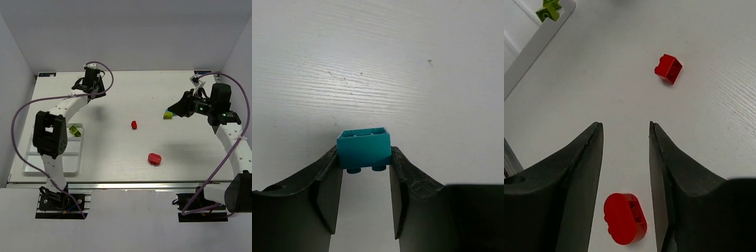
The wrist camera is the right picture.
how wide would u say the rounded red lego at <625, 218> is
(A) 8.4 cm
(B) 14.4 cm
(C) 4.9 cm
C
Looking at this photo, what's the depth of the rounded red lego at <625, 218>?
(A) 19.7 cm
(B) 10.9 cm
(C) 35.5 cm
C
